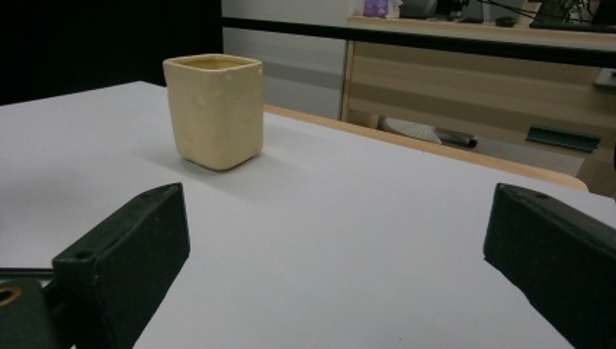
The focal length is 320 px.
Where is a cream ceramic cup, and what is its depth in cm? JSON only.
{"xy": [214, 82], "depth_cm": 29.2}
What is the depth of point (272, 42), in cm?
163.0
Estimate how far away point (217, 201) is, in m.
0.296
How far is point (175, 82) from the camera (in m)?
0.312
